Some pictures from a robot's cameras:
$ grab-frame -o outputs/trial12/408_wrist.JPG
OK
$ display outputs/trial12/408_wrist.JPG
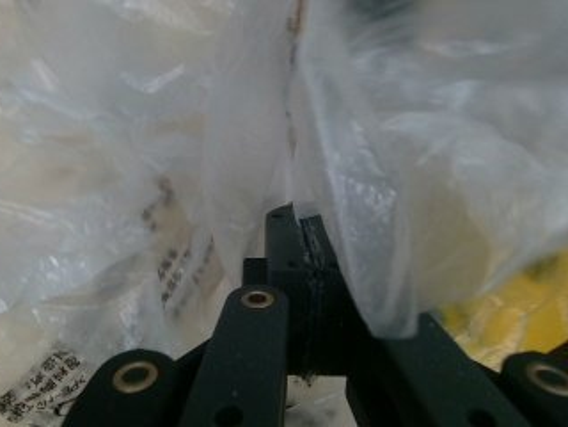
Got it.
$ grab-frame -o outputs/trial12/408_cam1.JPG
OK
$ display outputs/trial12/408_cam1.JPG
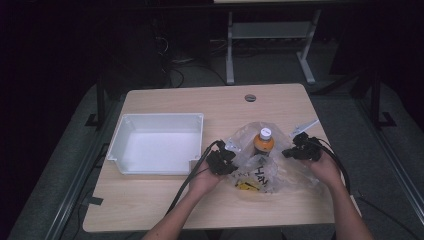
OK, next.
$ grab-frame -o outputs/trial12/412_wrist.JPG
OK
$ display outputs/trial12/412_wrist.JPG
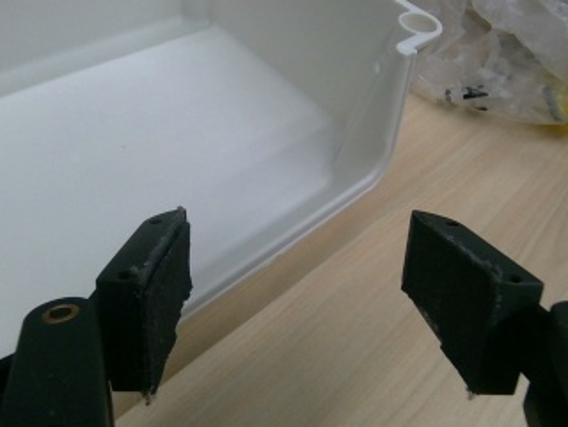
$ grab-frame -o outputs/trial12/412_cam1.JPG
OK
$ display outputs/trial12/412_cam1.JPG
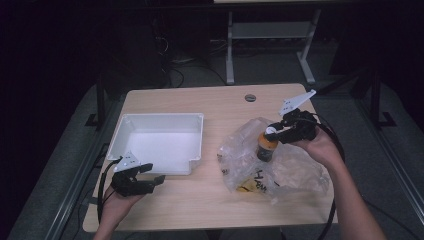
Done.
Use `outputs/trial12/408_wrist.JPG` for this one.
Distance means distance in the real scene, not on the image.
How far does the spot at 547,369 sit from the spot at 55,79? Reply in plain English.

My estimate is 0.175 meters.

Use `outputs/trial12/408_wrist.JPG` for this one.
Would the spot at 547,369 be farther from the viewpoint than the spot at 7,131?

No

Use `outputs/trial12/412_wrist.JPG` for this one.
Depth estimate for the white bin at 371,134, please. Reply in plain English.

It's about 0.180 meters away.

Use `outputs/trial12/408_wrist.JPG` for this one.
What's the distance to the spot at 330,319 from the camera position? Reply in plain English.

Close to 0.079 meters.

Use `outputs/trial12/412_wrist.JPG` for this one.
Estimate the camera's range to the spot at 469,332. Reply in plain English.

0.079 meters from the camera.

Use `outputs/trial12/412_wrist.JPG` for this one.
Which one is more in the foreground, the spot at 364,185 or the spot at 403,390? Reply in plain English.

The spot at 403,390 is closer.

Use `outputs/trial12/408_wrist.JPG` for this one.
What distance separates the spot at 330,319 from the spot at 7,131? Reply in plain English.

Looks like 0.139 meters.

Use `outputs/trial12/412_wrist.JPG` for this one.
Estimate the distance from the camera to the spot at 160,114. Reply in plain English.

0.228 meters from the camera.

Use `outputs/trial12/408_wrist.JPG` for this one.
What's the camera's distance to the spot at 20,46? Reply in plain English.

I'd say 0.153 meters.

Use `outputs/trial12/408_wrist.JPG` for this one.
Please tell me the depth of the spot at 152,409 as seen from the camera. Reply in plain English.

The spot at 152,409 sits about 0.051 meters away.

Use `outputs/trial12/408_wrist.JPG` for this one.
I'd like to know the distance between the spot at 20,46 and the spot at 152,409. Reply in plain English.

Roughly 0.167 meters in a straight line.

